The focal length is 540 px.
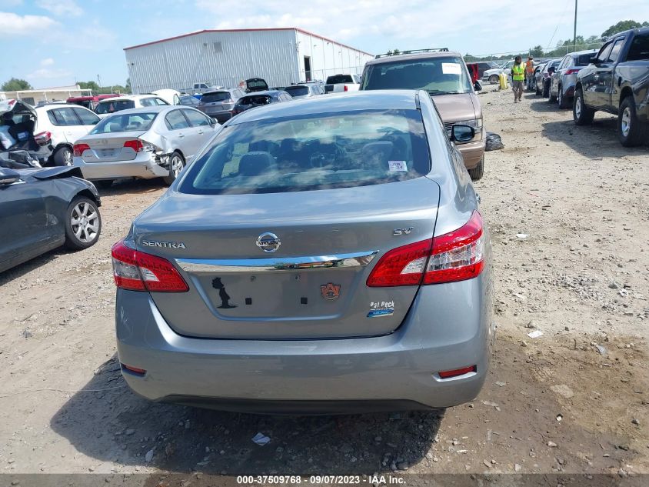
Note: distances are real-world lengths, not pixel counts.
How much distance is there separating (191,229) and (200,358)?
58cm

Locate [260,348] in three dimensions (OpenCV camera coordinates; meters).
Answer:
(-0.28, 0.46, 2.38)

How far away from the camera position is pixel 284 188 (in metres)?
2.73

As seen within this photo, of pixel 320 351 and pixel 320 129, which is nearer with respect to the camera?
pixel 320 351

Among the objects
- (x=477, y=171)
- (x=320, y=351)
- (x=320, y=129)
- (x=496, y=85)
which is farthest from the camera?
(x=496, y=85)

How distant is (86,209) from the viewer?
6729 millimetres

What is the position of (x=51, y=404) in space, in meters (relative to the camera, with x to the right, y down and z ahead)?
(-1.71, 1.01, 3.39)

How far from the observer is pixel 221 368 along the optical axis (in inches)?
94.7

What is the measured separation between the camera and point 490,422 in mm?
2882

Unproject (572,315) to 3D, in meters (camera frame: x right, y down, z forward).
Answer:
(1.83, 0.53, 3.98)

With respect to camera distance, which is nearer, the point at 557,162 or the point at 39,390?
the point at 39,390

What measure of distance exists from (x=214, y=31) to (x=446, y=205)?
4948cm

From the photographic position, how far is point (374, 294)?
228cm

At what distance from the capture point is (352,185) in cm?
264

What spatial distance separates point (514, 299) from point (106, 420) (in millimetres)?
3071

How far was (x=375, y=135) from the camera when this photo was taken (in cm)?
313

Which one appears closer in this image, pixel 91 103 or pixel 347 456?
pixel 347 456

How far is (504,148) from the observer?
1152cm

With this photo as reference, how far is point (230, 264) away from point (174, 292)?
0.32 meters

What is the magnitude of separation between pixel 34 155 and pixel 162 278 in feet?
31.2

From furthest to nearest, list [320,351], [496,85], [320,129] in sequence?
[496,85] > [320,129] > [320,351]

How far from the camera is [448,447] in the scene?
2730mm

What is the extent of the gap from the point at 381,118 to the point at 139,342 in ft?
6.26
